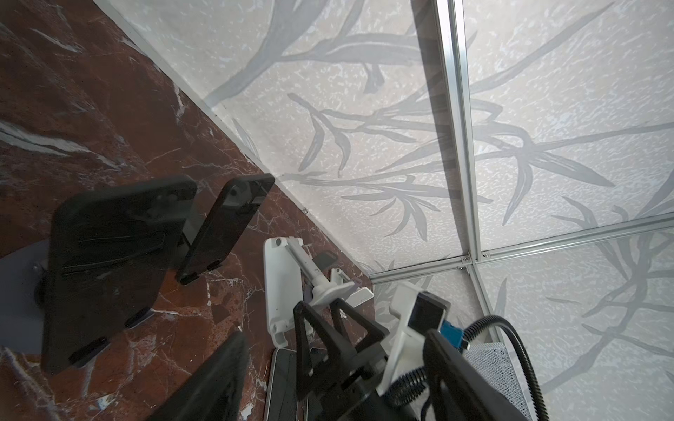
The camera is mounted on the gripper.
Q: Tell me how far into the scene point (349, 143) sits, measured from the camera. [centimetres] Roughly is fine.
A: Close to 50 cm.
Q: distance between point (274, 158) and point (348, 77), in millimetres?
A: Looks like 226 mm.
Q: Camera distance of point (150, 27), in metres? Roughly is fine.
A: 0.34 m.
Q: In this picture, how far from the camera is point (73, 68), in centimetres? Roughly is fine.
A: 25 cm, roughly.
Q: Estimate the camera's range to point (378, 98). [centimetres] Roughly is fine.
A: It's about 43 cm away.
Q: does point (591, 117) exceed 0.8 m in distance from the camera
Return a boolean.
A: False
